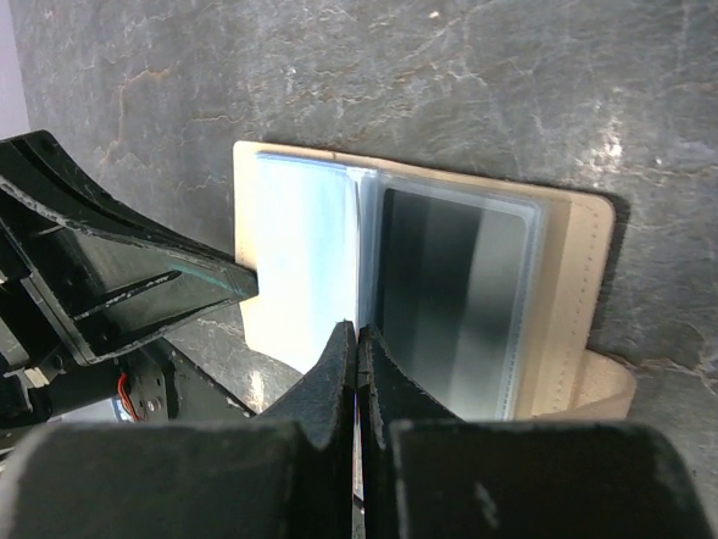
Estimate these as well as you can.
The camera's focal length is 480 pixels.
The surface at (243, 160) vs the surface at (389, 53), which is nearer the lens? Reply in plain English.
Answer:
That would be the surface at (389, 53).
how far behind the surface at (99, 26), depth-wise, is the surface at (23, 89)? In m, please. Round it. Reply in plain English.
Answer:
The surface at (23, 89) sits 0.19 m further back.
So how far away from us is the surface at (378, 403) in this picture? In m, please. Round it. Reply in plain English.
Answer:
The depth is 0.09 m.
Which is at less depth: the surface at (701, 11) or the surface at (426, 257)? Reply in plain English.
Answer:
The closer one is the surface at (701, 11).
